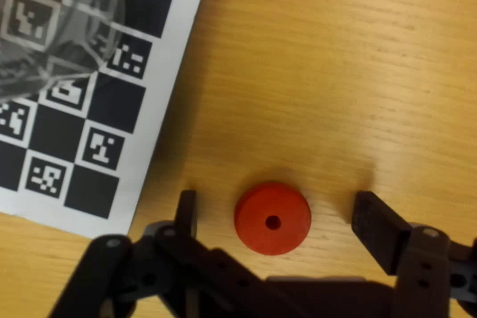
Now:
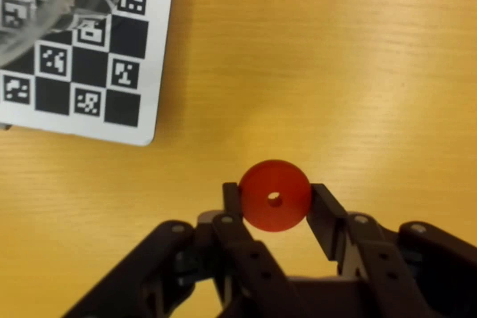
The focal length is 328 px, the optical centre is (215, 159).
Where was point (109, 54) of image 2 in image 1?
[86, 121]
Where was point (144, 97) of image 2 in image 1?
[124, 182]
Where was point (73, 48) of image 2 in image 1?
[39, 106]
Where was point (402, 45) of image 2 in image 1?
[461, 161]
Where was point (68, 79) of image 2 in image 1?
[25, 144]
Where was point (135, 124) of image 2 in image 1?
[106, 215]
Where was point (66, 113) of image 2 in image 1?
[14, 187]
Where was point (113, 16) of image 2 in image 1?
[99, 74]
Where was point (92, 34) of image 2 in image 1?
[68, 93]
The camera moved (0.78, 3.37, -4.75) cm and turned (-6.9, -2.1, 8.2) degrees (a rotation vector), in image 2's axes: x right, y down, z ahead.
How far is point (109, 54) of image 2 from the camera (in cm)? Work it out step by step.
Match in image 1: (86, 121)
Lens distortion: small
Corrected for the turn = (86, 121) rotated by (6.9, 2.1, -8.2) degrees = (91, 99)
Shift in y = 99 - 54 = 45 px
Pixels from centre = 99 - 159 = -60 px
Depth = (focal length * move down - pixels from centre * move ahead) / shift = (328 * 3.37 - (-60) * (-4.75)) / 45 = (1105.36 - 285) / 45 = 820.36 / 45 = 18.2 cm
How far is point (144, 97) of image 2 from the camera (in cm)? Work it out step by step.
Match in image 1: (124, 182)
Lens distortion: small
Corrected for the turn = (124, 182) rotated by (6.9, 2.1, -8.2) degrees = (138, 154)
Shift in y = 154 - 97 = 57 px
Pixels from centre = 154 - 159 = -5 px
Depth = (focal length * move down - pixels from centre * move ahead) / shift = (328 * 3.37 - (-5) * (-4.75)) / 57 = (1105.36 - 23.75) / 57 = 1081.61 / 57 = 19.0 cm
